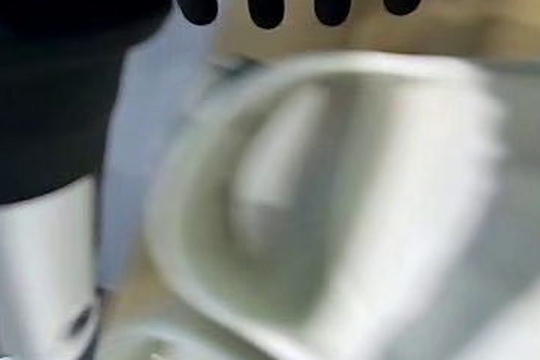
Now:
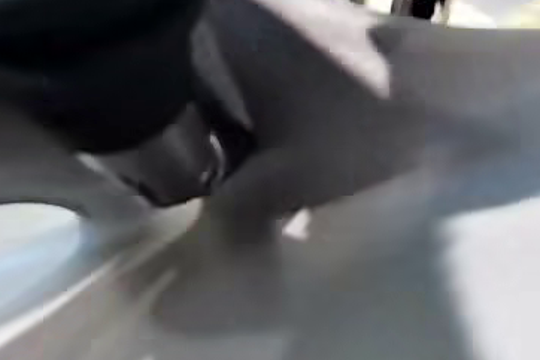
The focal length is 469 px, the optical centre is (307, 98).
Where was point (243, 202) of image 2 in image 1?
out of view
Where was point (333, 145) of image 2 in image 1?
out of view
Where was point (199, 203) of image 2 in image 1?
out of view
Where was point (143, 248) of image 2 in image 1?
out of view
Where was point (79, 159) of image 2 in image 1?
on the gripper
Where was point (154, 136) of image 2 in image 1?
on the gripper
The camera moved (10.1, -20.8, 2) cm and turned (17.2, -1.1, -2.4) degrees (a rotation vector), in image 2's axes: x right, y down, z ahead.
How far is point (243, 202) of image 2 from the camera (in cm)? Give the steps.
Same point in image 1: out of view, so can't triangulate
Estimated depth ≈ 12.7 cm
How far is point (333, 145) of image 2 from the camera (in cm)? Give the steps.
Same point in image 1: out of view, so can't triangulate
Estimated depth ≈ 12.0 cm
